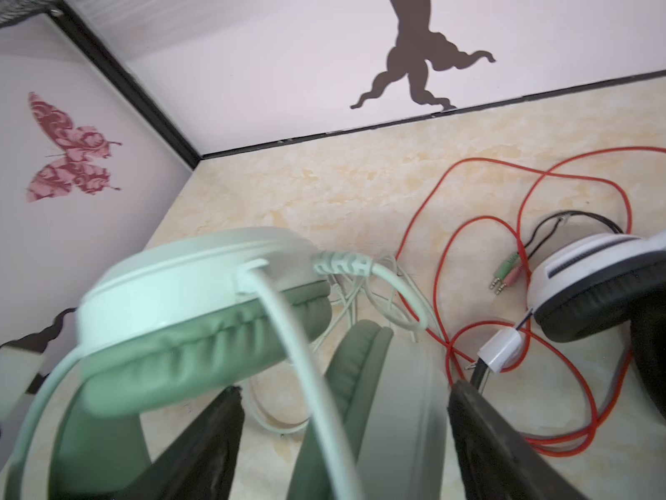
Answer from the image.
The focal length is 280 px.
Query: Work out how far the spot at (29, 333) is from the camera's viewpoint. Give it in cm. Roughly is fine.
Result: Looks like 51 centimetres.
Query: Tell me how far into the scene the spot at (398, 150) sits, measured from the camera. Give it in cm. Roughly is fine.
Result: It's 47 centimetres away.
Query: If I'm looking through this camera, how far away is the spot at (490, 300)? Give it in cm. Roughly is fine.
Result: About 29 centimetres.
Query: From the viewpoint of this shot, is the spot at (591, 418) under 38 centimetres away? Write 1 for yes and 0 for no.
Result: 1
